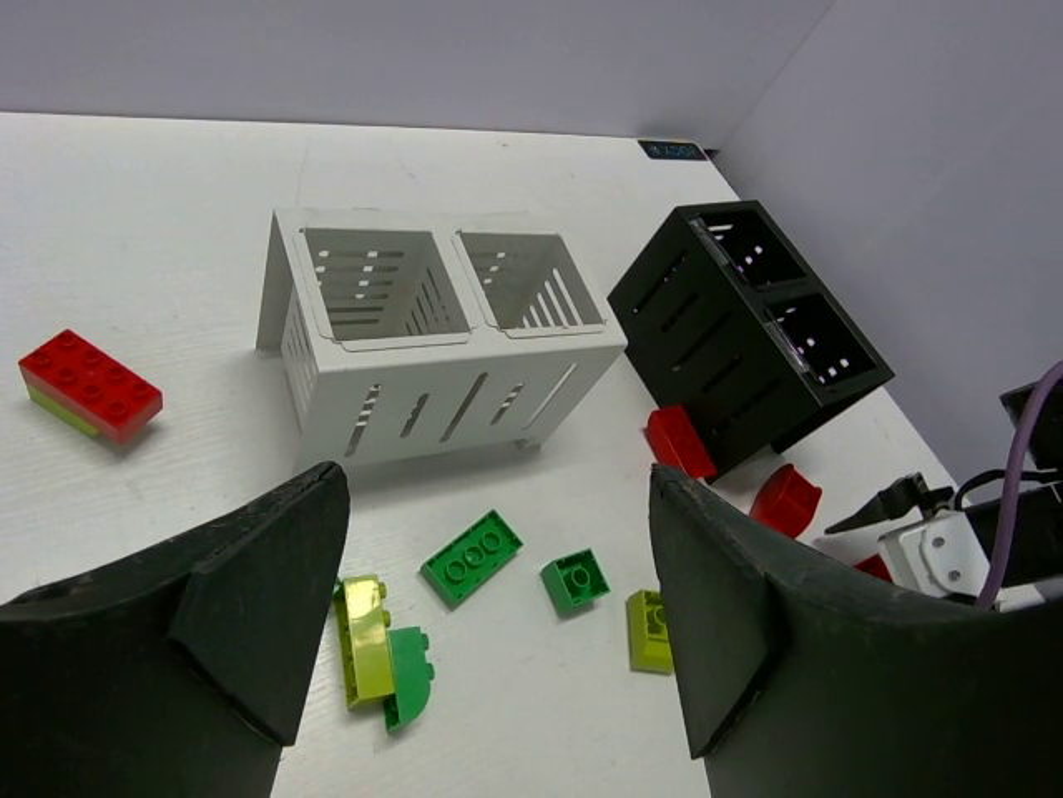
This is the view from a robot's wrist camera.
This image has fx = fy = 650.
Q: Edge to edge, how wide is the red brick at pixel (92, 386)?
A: I'd say 3.5cm.
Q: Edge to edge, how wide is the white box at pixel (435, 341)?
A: I'd say 14.7cm.
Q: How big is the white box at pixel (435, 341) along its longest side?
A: close to 23.8cm
